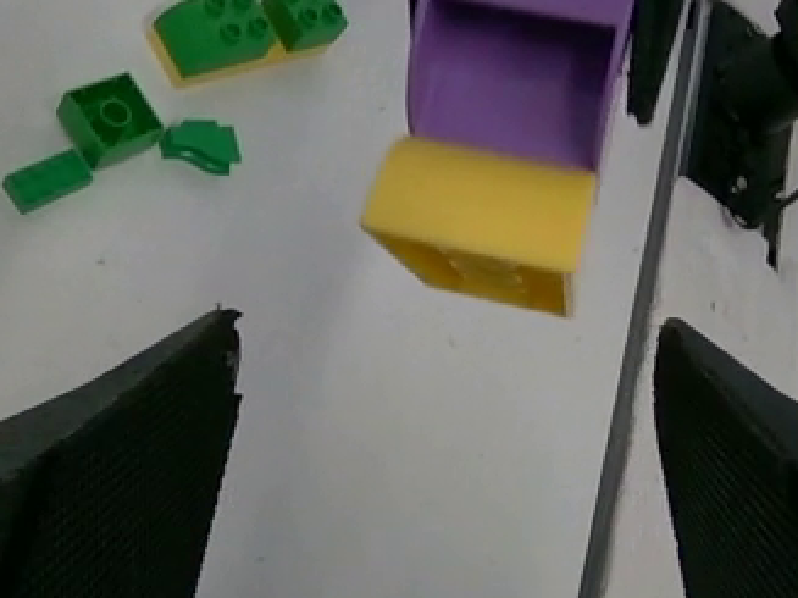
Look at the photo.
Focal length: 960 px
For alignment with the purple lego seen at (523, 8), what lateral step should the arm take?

Right by 1.2 cm

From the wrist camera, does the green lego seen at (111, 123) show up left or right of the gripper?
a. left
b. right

a.

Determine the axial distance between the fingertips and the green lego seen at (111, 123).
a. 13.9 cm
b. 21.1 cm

b.

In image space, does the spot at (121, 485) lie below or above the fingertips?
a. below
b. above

a.

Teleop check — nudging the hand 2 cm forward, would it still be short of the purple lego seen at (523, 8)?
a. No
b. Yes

b.

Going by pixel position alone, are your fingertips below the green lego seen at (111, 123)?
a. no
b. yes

b.

